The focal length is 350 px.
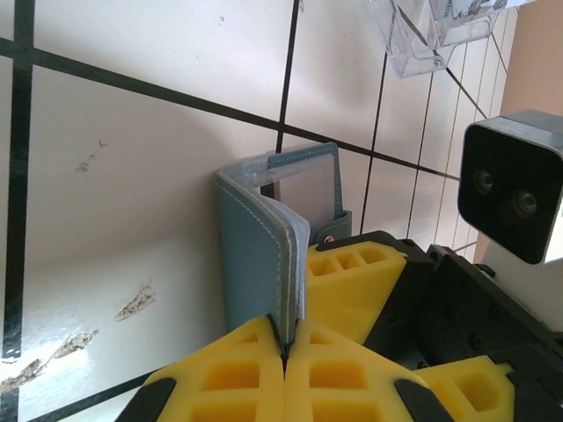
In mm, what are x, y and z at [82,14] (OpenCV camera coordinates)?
(-52, -53, 91)

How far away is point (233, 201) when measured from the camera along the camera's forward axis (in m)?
0.116

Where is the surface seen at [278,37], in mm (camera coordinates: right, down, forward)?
(-1, -76, 150)

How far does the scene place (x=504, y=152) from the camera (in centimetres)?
11.7

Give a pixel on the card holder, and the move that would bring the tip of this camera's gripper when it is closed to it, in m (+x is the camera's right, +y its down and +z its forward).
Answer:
(255,255), offset (-0.009, -0.022, 0.009)

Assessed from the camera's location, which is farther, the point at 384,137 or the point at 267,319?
the point at 384,137

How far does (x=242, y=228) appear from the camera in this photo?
111mm

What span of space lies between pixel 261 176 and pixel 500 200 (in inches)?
3.66

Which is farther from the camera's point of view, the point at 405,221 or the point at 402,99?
the point at 405,221

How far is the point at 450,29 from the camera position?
239 mm

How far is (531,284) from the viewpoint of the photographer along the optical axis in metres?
0.136

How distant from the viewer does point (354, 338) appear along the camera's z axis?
0.159 meters

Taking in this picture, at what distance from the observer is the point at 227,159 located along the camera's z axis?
0.139 meters

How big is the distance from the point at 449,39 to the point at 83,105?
0.810ft

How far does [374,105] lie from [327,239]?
0.323 ft

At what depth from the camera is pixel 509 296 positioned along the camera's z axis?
0.460 feet

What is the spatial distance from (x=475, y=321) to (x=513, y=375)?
3.7 cm

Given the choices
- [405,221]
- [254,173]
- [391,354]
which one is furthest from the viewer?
[405,221]
